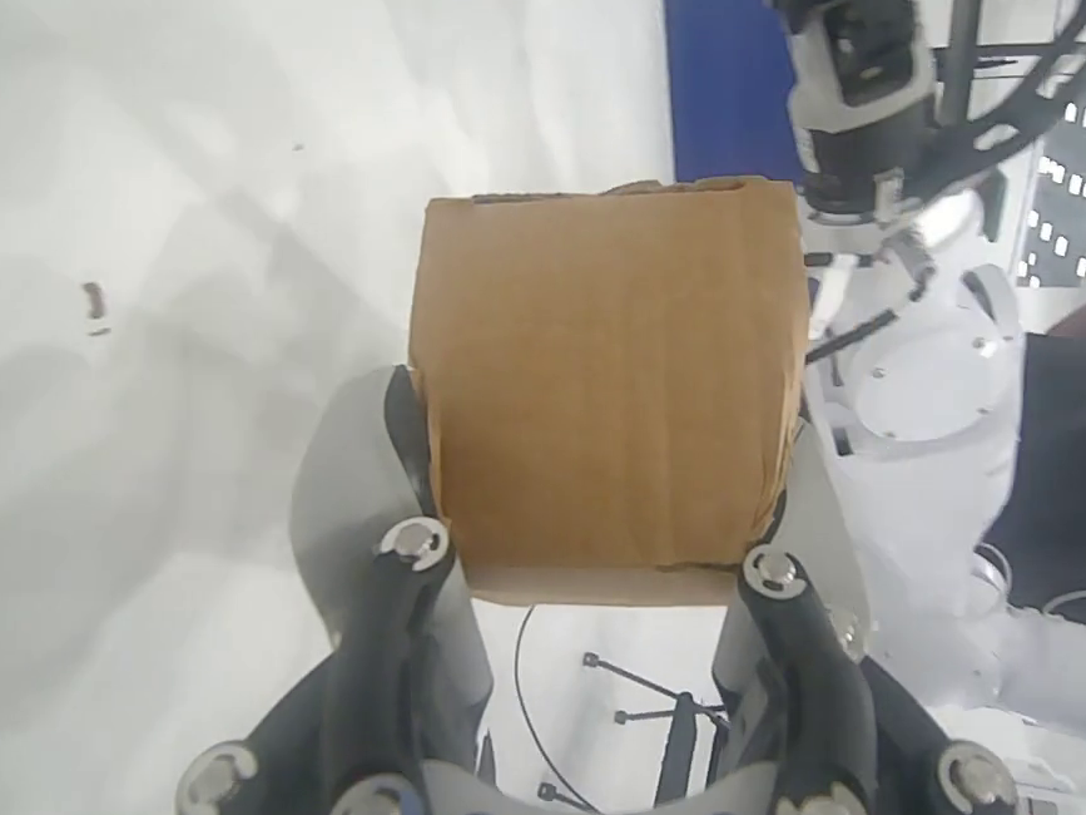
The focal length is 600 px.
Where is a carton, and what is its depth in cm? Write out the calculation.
Position in the image: (604, 396)
Opposite edges: (415, 384), (801, 382)
Size in pixels = sqrt((801 - 415)**2 + (384 - 382)**2) = 386 px
True size ~ 7.4 cm
Depth = focal length * true size / size in pixels = 600 * 7.4 / 386 = 11.5 cm
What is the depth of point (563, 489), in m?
0.11
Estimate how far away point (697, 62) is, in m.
0.55
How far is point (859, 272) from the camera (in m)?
0.25
